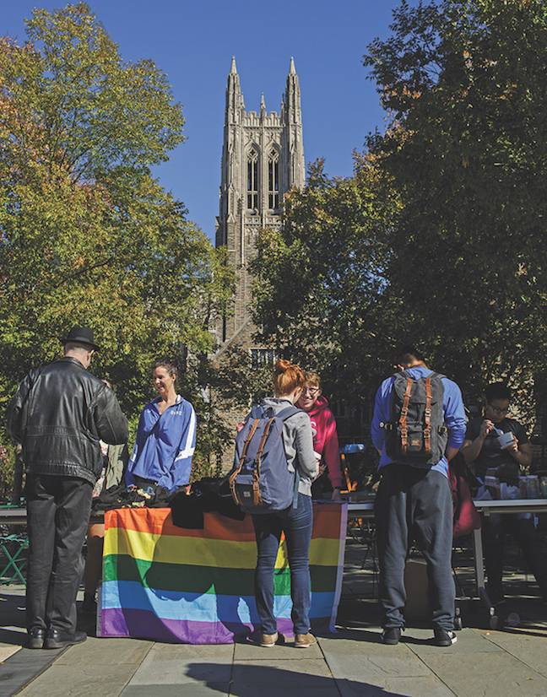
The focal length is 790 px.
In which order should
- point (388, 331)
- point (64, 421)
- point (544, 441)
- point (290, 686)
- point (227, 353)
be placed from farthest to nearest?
point (227, 353) → point (388, 331) → point (544, 441) → point (64, 421) → point (290, 686)

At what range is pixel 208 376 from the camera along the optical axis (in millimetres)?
29484

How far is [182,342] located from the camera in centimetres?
2392

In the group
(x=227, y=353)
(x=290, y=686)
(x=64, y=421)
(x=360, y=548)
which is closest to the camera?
(x=290, y=686)

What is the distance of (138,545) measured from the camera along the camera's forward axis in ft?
18.6

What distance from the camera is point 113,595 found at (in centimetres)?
562

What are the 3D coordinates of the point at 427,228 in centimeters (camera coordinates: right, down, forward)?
(291, -227, 1501)

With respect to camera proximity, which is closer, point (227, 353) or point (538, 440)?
point (538, 440)

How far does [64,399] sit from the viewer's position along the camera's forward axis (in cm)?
536

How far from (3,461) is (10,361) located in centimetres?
2423

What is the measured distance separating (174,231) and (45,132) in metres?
4.43

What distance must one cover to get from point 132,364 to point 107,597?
14.9 metres

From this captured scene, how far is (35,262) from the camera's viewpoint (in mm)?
18250

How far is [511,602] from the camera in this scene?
684cm

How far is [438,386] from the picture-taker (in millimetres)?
5430

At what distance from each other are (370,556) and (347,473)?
15.6 ft

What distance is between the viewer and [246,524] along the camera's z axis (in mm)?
5699

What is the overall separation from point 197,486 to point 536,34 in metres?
8.07

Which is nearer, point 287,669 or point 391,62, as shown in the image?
point 287,669

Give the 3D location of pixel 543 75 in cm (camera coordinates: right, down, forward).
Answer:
(364, -368, 1072)

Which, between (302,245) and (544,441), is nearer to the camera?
(544,441)

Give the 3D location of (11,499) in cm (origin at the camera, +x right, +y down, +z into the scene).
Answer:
(-524, 303, 1588)

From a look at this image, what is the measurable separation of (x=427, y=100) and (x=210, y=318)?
75.0ft
